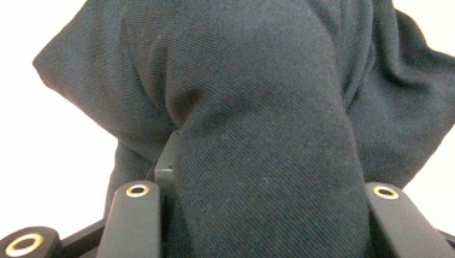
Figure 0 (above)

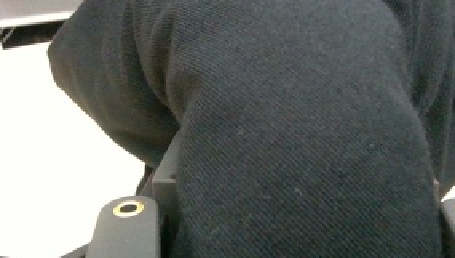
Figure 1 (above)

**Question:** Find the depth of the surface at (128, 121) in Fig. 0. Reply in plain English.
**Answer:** The distance between the lens and the surface at (128, 121) in Fig. 0 is 10.6 centimeters.

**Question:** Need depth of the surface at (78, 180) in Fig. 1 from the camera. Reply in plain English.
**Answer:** The range from the camera to the surface at (78, 180) in Fig. 1 is 23.1 centimeters.

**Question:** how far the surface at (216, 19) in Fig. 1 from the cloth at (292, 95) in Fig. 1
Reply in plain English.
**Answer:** The vector from the surface at (216, 19) in Fig. 1 to the cloth at (292, 95) in Fig. 1 has a length of 2.3 centimeters.

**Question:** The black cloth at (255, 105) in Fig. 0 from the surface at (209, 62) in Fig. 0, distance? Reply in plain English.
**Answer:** The surface at (209, 62) in Fig. 0 lies at a distance from the black cloth at (255, 105) in Fig. 0 of about 1.7 centimeters.

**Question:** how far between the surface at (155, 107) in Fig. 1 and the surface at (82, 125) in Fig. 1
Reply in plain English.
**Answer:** Measured point to point, the surface at (155, 107) in Fig. 1 and the surface at (82, 125) in Fig. 1 are 20.0 centimeters apart.

